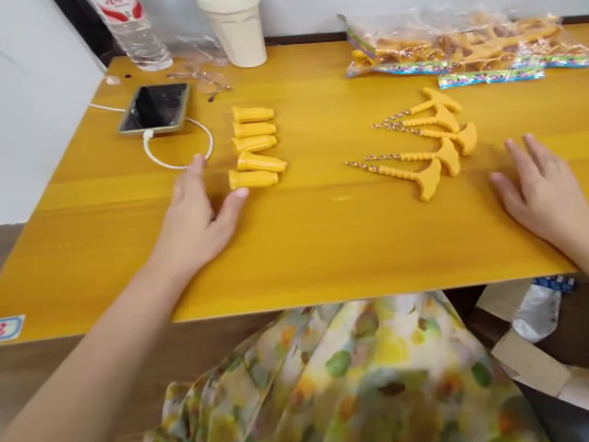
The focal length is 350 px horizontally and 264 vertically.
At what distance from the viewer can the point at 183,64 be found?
580 millimetres

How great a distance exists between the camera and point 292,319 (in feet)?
1.947

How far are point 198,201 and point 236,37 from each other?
0.366m

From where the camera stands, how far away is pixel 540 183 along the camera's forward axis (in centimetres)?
31.7

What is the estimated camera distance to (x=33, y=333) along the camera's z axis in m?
0.396

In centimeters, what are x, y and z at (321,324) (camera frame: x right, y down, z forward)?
(4.0, 17.4, 48.8)

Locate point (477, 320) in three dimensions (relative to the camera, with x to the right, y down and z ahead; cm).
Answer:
(49.5, 34.9, 93.8)

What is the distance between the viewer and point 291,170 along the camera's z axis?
0.429 meters

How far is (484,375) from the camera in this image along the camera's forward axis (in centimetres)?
44.8

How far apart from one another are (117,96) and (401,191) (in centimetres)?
47.3

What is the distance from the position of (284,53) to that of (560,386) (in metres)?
1.034

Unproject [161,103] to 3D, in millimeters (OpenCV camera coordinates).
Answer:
(-231, -276, 614)

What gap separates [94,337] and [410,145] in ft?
1.319

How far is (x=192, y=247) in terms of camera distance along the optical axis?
346 mm

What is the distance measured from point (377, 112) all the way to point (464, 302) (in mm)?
770

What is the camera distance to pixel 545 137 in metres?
0.400

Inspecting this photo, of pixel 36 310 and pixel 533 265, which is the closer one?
pixel 533 265

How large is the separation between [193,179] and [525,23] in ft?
2.125

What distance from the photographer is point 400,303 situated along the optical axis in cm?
45.8
